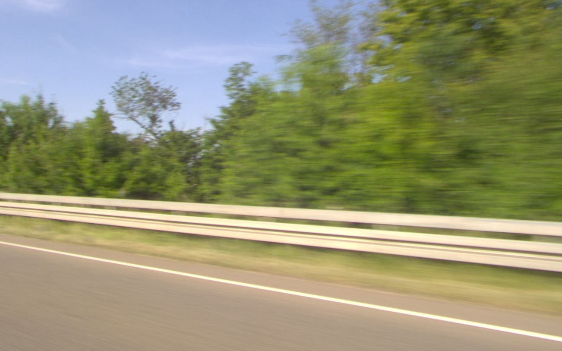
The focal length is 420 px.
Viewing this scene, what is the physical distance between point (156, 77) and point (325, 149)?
27.5 metres

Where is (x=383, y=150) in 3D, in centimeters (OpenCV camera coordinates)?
(217, -50, 918)

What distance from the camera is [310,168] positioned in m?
10.3

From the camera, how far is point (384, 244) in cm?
601

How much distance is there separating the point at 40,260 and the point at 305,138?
20.5 feet

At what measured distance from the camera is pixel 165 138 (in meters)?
30.9

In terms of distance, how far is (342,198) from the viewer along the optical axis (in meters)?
9.34

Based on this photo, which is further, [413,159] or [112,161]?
[112,161]

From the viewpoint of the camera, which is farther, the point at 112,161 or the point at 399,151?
the point at 112,161

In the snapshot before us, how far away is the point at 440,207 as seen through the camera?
8.53 metres

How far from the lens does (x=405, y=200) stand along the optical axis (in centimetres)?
850

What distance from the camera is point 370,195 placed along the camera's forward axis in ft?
30.0

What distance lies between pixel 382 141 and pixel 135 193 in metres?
10.4

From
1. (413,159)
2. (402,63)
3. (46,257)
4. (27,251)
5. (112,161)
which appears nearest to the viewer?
(46,257)

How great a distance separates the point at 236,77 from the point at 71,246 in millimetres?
20168

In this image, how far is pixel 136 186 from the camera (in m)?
15.2

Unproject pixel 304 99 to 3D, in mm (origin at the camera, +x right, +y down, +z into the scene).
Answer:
(582, -1816, 10482)

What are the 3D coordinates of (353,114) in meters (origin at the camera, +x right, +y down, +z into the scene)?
(1.75, -1.45, 10.50)

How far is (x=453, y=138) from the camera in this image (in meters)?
9.20

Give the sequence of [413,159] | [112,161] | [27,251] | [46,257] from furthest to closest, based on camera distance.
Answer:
[112,161]
[413,159]
[27,251]
[46,257]

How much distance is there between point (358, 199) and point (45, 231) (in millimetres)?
7268

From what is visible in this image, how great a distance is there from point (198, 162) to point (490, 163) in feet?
80.1
